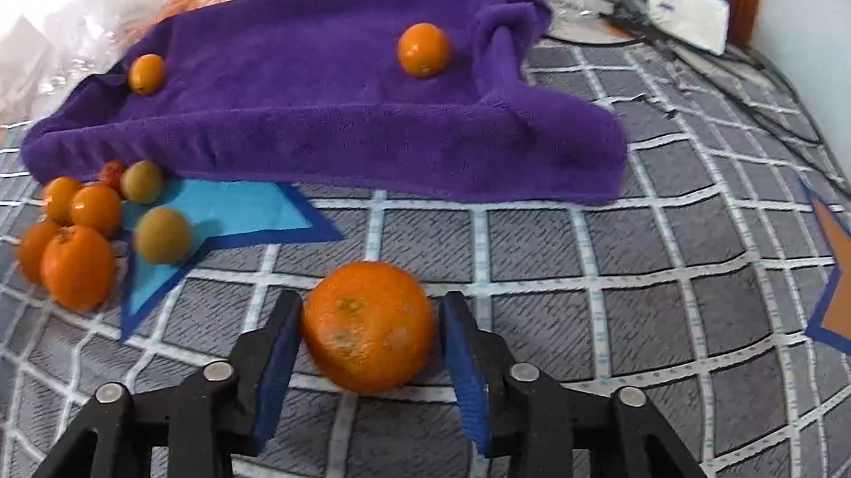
To centre the purple fleece towel at [287, 86] by extending the frame, which side should I extend, left or right? left
Would the centre of the photo get closer to the purple fleece towel at [287, 86] if the purple fleece towel at [287, 86] were nudged slightly leftward? no
